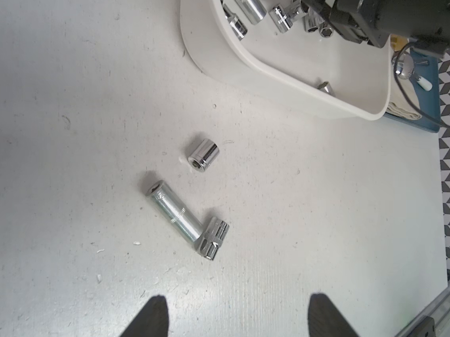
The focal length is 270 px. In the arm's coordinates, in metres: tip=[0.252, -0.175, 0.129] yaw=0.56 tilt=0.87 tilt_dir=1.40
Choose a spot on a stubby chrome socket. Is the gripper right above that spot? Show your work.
Stubby chrome socket: pixel (207, 239)
Spot straight below the gripper: (117, 243)
Offset right in the picture ≈ 0.066 m
Offset up in the picture ≈ -0.004 m
Picture right, in the arm's axes = (cos(yaw), sin(yaw)) = (cos(0.56), sin(0.56)) = (0.847, 0.531)
Picture up, in the arm's axes = (-sin(yaw), cos(yaw)) = (-0.531, 0.847)
Move = offset right × picture right + offset up × picture up = 0.066 × (0.847, 0.531) + (-0.004) × (-0.531, 0.847) = (0.058, 0.032) m
New position = tip + move = (0.252, -0.175) + (0.058, 0.032) = (0.310, -0.143) m
Length of the move = √(0.058² + 0.032²) = 0.066 m
Lined up (within 0.02 m)? 0.066 ≥ 0.02, so no
